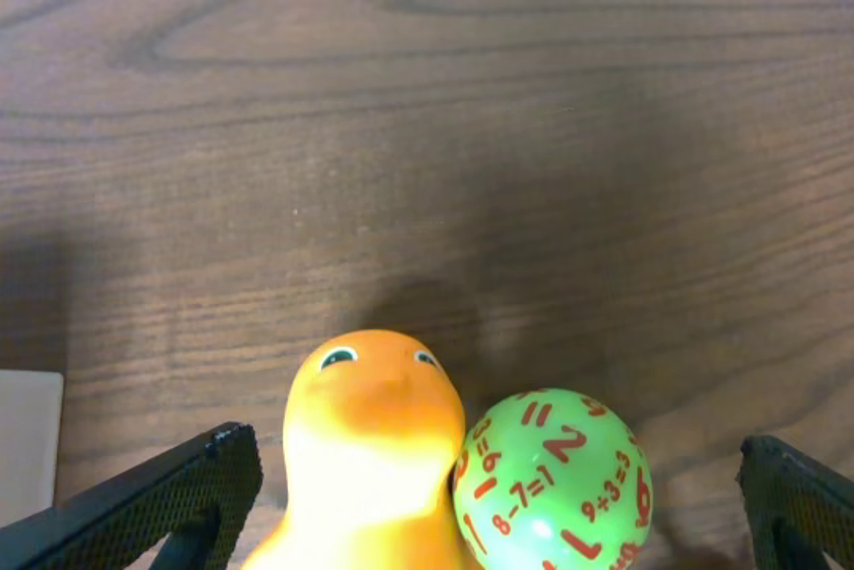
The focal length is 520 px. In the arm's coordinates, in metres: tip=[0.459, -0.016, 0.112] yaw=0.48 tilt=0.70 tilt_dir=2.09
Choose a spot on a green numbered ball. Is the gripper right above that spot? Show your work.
Green numbered ball: at (554, 497)
Where the gripper would land: (501, 453)
Error right in the image ≈ 0.015 m
Error up in the image ≈ -0.011 m
Image right, in the arm's axes = (cos(yaw), sin(yaw)) = (cos(0.48), sin(0.48)) = (0.887, 0.462)
Image up, in the arm's axes = (-sin(yaw), cos(yaw)) = (-0.462, 0.887)
Move = error right * image right + error up * image up = 0.015 * (0.887, 0.462) + (-0.011) * (-0.462, 0.887) = (0.018, -0.003) m
Target = tip + move = (0.459, -0.016) + (0.018, -0.003) = (0.477, -0.019) m
Length of the move = sqrt(0.018^2 + (-0.003)^2) = 0.018 m
Lined up (within 0.02 m)? 0.018 < 0.02, so yes
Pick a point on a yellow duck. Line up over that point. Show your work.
Yellow duck: at (375, 412)
Where the gripper would land: (501, 453)
Error right in the image ≈ -0.037 m
Error up in the image ≈ 0.011 m
Image right, in the arm's axes = (cos(yaw), sin(yaw)) = (cos(0.48), sin(0.48)) = (0.887, 0.462)
Image up, in the arm's axes = (-sin(yaw), cos(yaw)) = (-0.462, 0.887)
Move = error right * image right + error up * image up = -0.037 * (0.887, 0.462) + 0.011 * (-0.462, 0.887) = (-0.038, -0.007) m
Target = tip + move = (0.459, -0.016) + (-0.038, -0.007) = (0.421, -0.023) m
Length of the move = sqrt((-0.038)^2 + (-0.007)^2) = 0.039 m
Lined up already (within 0.02 m)? 0.039 >= 0.02, so no
